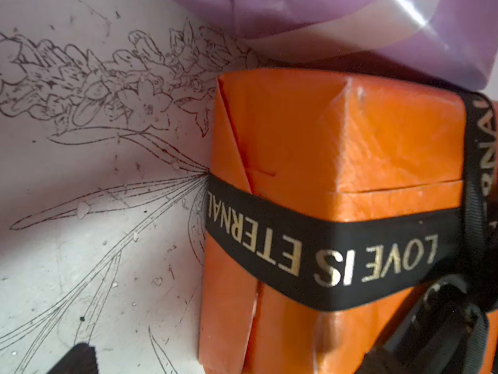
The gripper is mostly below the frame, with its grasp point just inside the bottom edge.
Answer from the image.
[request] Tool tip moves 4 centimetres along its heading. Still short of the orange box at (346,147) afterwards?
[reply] No
